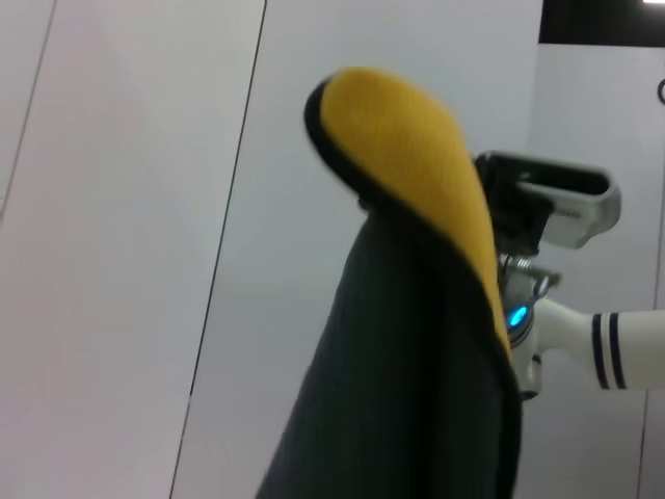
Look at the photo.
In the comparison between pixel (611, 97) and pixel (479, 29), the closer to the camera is pixel (479, 29).
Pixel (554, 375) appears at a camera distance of 1.29 meters.
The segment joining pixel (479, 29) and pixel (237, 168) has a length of 0.39 meters.
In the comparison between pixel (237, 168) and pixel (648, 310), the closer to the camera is pixel (237, 168).
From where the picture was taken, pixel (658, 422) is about 1.24 meters away.
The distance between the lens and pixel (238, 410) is 0.82 meters.
